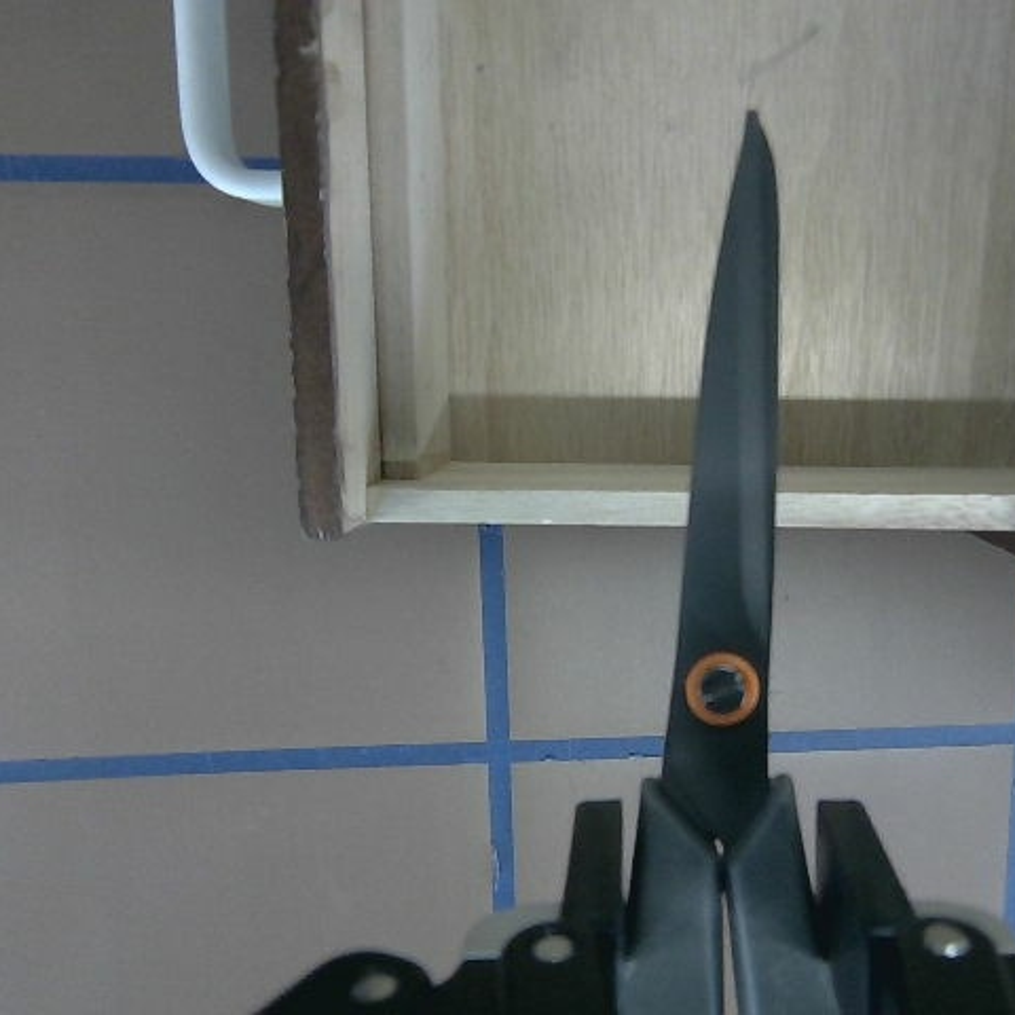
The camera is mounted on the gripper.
**Give me the range from the camera to the white bar handle. In inches, please. A rough figure will do.**
10

**Guess the length of the blade. In inches, please. A rough figure will do.**
4

